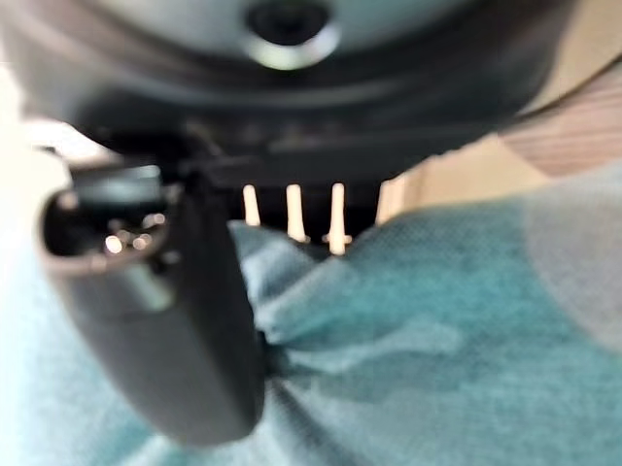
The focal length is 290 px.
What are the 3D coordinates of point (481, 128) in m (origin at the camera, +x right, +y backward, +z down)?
(0.034, -0.058, -0.022)

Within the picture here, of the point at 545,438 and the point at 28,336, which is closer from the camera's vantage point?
the point at 545,438

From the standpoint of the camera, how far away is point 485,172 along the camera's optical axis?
146 mm

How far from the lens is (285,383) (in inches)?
3.75

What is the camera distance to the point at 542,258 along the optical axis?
0.08m

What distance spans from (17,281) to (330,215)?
13.1 cm

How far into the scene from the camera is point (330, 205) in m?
0.11

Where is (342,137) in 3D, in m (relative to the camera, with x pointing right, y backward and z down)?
(0.006, -0.057, -0.020)

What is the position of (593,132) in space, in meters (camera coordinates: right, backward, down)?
(0.102, -0.105, -0.039)

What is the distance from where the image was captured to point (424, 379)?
0.09 meters

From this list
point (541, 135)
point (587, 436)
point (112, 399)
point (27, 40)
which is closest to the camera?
point (27, 40)

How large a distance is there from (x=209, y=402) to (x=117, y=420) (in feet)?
0.16

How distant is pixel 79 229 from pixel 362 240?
0.07 meters

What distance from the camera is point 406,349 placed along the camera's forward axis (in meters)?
0.09

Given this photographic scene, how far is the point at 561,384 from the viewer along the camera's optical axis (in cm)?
7.7

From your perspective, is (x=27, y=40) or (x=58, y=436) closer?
(x=27, y=40)

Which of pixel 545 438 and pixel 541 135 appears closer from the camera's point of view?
pixel 545 438

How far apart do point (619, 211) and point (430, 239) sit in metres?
0.05

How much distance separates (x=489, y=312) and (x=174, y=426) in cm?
9.2

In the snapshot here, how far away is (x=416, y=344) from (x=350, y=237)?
4.4cm

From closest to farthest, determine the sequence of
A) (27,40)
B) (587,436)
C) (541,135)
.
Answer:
1. (27,40)
2. (587,436)
3. (541,135)

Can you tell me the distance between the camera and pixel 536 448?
7.5 cm

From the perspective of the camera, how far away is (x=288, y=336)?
9.5 cm
